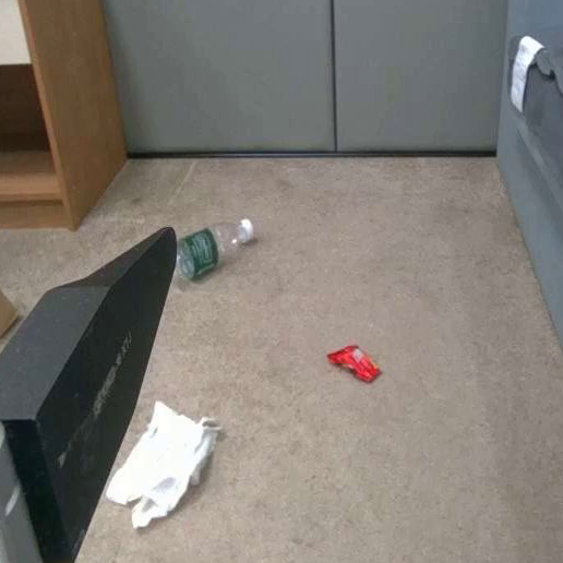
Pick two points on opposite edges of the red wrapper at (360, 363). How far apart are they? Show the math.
True size ≈ 7.1 cm
Endpoints: (337, 350), (378, 374)
Size in the image = √((378 − 337)² + (374 − 350)²) = 48 px
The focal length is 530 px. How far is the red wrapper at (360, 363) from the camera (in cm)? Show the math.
Distance from the camera = focal length × true size / size in the image = 530 × 7.1 / 48 = 78.4 cm
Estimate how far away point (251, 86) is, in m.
1.292
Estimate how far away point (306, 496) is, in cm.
63.9
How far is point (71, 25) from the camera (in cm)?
109.7
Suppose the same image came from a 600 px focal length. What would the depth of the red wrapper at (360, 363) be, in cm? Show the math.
Distance from the camera = focal length × true size / size in the image = 600 × 7.1 / 48 = 88.8 cm
